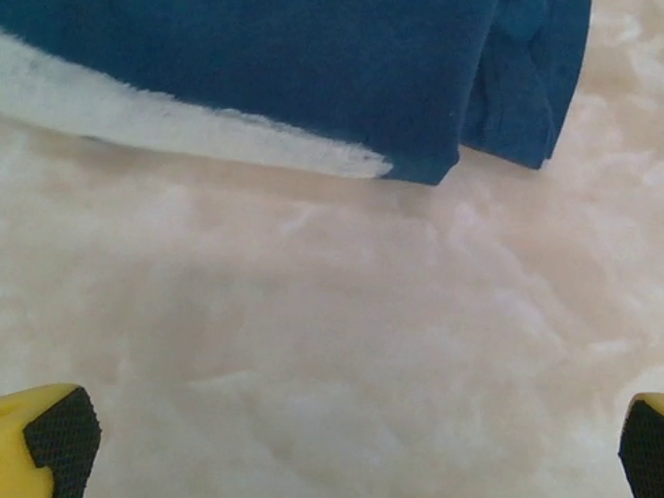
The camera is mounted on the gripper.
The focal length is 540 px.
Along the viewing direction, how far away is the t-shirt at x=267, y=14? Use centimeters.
19.3 cm
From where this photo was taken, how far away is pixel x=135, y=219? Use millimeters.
198 mm
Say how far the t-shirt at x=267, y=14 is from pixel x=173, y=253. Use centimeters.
9.3 cm
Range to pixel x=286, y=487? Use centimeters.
15.9 cm
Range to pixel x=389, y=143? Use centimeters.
18.7 cm
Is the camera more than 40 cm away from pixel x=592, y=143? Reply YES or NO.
NO
